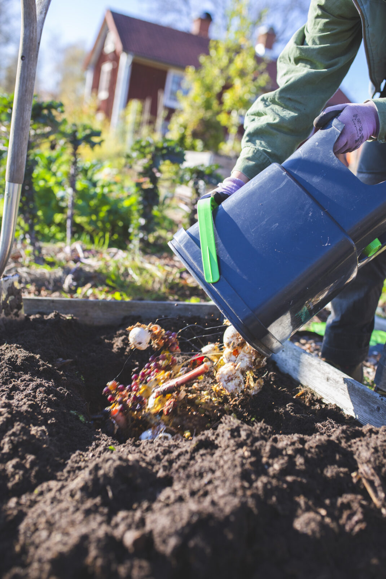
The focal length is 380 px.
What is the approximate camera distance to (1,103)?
9.55 feet

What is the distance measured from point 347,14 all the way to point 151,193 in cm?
257

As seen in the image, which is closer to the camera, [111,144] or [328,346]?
[328,346]

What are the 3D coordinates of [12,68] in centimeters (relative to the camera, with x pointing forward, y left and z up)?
(2717, 1299, 1594)

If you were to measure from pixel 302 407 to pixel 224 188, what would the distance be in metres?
0.97

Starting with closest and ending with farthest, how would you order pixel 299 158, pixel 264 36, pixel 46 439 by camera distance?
pixel 46 439 < pixel 299 158 < pixel 264 36

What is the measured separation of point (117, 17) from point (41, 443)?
20659 mm

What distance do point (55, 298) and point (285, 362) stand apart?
141 cm

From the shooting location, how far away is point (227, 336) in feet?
5.37

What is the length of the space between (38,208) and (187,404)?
3.03 metres

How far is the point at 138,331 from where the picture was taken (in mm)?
1693

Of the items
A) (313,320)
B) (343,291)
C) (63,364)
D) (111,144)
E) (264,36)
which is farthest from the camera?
(264,36)

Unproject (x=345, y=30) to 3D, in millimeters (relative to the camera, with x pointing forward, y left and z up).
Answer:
(1675, -679, 1152)

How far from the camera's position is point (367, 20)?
1.54 m

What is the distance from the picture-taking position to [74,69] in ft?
103

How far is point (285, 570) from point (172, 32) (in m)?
21.5

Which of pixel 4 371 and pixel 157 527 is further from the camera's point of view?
pixel 4 371

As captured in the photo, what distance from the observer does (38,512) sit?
907 mm

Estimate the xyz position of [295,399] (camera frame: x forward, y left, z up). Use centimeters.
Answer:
(162, -44, -47)

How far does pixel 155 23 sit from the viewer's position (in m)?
17.8

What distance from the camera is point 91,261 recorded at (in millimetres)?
3451

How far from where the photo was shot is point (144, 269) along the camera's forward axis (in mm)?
3359
